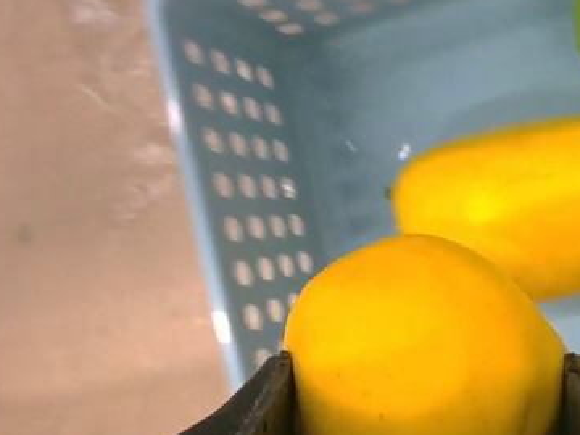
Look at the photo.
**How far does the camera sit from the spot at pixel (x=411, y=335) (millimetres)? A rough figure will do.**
122 mm.

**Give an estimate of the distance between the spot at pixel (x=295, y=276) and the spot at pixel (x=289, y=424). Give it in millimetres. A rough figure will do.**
147 mm.

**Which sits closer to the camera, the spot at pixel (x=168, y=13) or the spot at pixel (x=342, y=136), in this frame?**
The spot at pixel (x=168, y=13).

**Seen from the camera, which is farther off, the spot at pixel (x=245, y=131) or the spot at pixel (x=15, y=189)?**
The spot at pixel (x=15, y=189).

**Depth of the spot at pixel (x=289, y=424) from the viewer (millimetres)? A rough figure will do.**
120 mm.

